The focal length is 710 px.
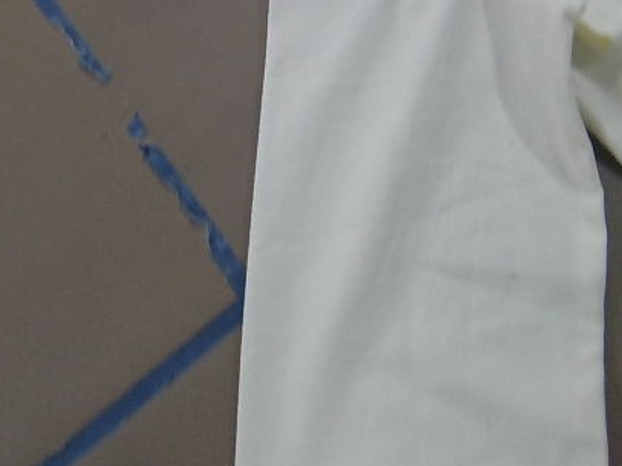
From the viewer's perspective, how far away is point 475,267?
289 millimetres

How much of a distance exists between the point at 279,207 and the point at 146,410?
0.339 feet

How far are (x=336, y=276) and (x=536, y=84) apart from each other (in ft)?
0.39

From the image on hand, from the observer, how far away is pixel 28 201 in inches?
13.81

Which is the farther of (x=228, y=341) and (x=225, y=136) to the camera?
(x=225, y=136)

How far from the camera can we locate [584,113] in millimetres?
298

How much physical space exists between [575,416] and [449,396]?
0.04 m

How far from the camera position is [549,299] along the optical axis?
27.8 cm

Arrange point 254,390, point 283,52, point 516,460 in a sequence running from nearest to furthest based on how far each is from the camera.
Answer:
point 516,460 → point 254,390 → point 283,52

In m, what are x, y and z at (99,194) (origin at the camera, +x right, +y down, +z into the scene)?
(-0.104, -0.019, 0.342)

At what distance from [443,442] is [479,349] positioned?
37 mm

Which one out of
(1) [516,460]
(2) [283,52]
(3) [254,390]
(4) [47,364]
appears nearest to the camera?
(1) [516,460]

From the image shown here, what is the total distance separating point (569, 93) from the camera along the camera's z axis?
0.992ft

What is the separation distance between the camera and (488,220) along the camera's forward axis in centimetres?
29.4

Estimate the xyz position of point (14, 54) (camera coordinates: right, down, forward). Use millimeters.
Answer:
(-167, -101, 386)

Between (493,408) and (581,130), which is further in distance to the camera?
(581,130)

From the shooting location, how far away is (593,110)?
29.7cm

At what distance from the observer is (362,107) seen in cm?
32.4

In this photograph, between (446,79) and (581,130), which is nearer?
(581,130)

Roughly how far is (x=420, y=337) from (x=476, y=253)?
0.134 feet

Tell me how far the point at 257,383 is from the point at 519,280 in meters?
0.11

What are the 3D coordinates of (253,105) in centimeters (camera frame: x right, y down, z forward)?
(-2.8, -6.2, 34.0)

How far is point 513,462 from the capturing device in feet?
0.86
